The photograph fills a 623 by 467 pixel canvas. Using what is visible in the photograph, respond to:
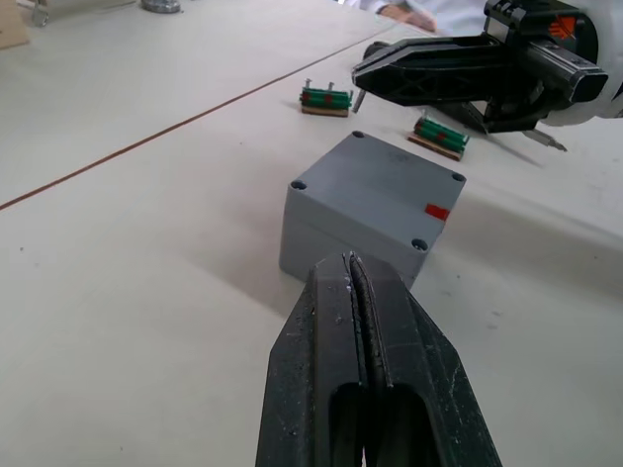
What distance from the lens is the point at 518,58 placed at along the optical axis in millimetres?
184

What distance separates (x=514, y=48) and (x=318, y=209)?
12.2 cm

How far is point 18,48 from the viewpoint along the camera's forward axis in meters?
0.359

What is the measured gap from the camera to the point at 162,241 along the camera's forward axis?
0.219 m

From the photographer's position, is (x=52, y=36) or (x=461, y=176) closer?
(x=461, y=176)

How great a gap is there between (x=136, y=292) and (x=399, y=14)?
0.979 meters

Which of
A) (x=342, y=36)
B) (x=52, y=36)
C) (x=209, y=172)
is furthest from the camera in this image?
(x=342, y=36)

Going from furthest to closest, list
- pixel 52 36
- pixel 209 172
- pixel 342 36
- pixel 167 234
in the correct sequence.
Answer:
pixel 342 36 → pixel 52 36 → pixel 209 172 → pixel 167 234

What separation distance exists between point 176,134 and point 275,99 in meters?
0.108

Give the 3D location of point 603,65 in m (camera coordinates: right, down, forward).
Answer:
(0.150, -0.086, 0.198)

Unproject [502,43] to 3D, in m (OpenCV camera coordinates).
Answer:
(0.095, -0.094, 0.191)

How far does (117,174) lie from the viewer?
254mm

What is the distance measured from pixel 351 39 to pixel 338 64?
0.110 metres

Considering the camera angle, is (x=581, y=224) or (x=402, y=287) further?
(x=581, y=224)

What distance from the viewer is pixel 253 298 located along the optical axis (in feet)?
0.665

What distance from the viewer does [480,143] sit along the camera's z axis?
370 millimetres

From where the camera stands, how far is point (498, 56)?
0.187 m

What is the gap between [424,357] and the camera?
6.2 cm

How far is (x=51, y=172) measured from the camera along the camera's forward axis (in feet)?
0.807

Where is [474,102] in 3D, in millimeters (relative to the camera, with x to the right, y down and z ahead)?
(90, -72, 214)

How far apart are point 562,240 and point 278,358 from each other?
288 millimetres

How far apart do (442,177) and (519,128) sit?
49mm
